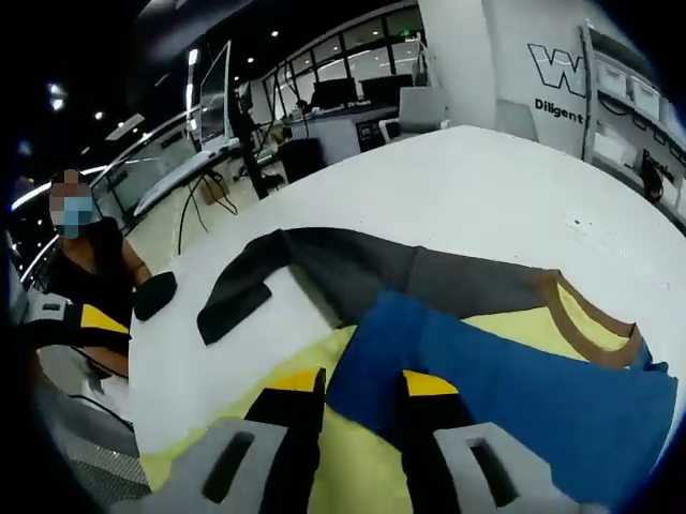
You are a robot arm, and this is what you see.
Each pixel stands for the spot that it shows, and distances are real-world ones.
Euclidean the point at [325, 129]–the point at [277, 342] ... 219.0 cm
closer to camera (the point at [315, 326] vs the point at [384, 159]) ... The point at [315, 326]
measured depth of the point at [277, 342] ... 17.1 cm
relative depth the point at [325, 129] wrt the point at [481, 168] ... 149.0 cm
